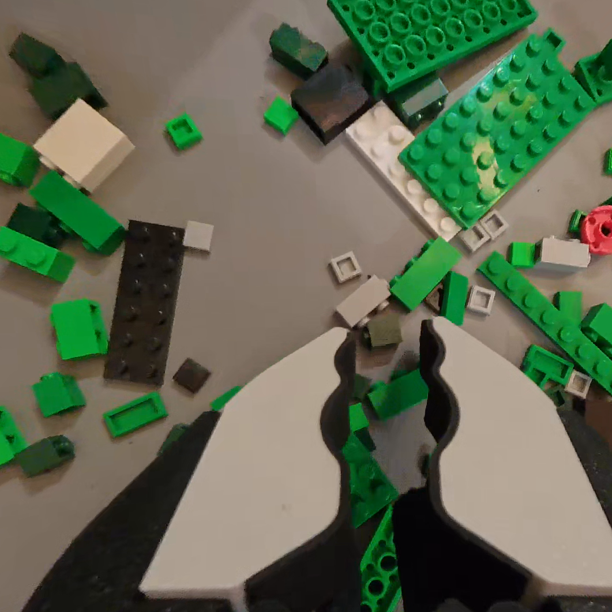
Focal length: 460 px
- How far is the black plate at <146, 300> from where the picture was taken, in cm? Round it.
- 15 cm
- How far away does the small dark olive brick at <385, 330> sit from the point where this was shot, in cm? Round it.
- 14 cm
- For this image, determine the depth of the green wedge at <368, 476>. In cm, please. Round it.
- 13 cm
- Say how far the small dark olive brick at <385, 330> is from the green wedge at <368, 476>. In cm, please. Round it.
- 4 cm
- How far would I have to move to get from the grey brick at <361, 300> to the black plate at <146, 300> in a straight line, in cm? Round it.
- 6 cm
